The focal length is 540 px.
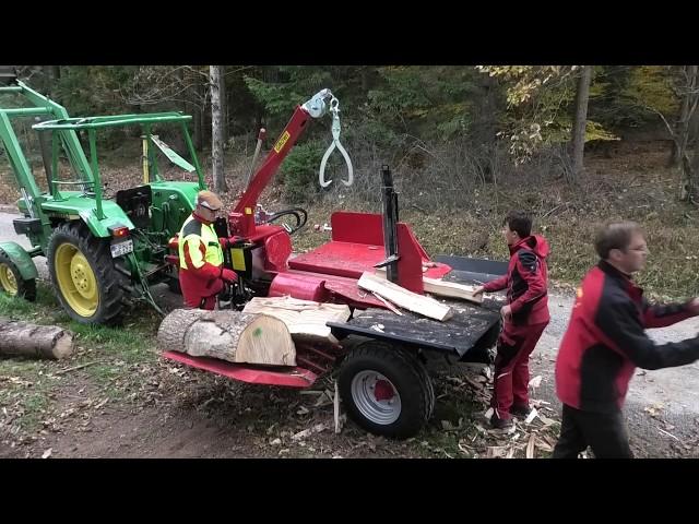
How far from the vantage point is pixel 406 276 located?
462 cm

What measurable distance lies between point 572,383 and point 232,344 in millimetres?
2414

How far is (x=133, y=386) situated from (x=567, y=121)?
10600 mm

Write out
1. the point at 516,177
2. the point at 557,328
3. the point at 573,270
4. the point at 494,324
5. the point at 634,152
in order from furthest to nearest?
the point at 634,152 > the point at 516,177 > the point at 573,270 > the point at 557,328 > the point at 494,324

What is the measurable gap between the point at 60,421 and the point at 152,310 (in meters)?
2.35

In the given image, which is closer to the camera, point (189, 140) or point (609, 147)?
point (189, 140)

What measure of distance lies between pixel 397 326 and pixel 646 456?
6.68 ft

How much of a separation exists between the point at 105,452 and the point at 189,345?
3.19ft

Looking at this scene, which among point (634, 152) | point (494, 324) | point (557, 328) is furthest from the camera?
point (634, 152)

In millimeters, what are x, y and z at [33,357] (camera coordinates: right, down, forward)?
(-3188, 964, 5426)

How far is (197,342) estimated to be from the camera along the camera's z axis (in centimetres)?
421

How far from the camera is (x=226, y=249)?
5383 mm

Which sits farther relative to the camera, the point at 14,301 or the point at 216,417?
the point at 14,301

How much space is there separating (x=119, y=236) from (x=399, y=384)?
3665 millimetres

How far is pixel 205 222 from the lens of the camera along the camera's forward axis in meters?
4.85

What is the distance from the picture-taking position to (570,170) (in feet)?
34.3

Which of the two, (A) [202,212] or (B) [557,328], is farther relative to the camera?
(B) [557,328]

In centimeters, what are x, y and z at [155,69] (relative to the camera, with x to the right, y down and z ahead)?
(-554, -551, 1538)

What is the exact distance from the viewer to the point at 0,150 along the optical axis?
19.1 meters

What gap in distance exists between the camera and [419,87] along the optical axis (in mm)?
11781

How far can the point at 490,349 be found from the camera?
4.79 metres

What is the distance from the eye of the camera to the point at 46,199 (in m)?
6.47

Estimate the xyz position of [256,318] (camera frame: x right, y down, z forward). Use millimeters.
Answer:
(-721, 434, 4152)
